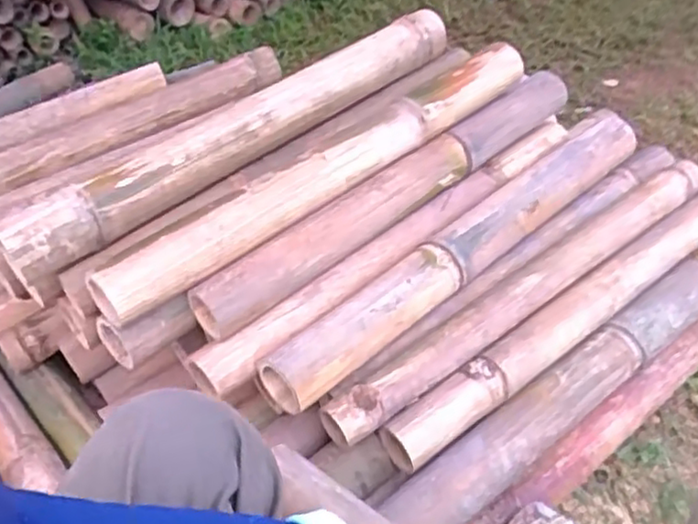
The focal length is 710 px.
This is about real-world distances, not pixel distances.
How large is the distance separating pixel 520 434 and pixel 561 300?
0.17m

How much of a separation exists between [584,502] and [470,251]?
31.7 centimetres

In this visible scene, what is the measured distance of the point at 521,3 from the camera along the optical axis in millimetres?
1863

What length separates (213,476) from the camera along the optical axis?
44.2cm

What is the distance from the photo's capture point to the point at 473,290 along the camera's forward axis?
0.84 meters

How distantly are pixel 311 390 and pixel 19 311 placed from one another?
46.9 cm

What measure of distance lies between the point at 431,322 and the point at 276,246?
0.20 meters

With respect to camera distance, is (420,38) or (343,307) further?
(420,38)

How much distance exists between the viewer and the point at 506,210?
83.6 cm

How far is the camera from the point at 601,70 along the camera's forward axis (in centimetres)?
155.1

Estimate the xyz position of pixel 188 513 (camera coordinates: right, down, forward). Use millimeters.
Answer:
(-89, 139, 394)

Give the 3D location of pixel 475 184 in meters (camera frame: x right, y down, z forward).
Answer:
(0.163, -0.099, 0.912)

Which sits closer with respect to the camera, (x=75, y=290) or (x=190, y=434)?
(x=190, y=434)

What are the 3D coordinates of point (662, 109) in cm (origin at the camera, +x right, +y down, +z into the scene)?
(62.3, -30.3, 141.2)

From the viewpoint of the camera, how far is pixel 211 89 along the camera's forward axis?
4.074ft

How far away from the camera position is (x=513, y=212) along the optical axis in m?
0.84

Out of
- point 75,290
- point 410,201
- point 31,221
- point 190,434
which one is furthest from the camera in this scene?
point 410,201

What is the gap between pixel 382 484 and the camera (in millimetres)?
774

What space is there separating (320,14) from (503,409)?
54.40 inches

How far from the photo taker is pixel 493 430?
2.480 ft

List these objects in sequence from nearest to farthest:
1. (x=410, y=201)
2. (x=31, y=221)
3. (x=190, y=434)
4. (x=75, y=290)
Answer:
1. (x=190, y=434)
2. (x=31, y=221)
3. (x=75, y=290)
4. (x=410, y=201)

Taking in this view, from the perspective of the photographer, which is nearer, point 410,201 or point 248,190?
point 248,190

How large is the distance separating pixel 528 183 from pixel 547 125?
15.8cm
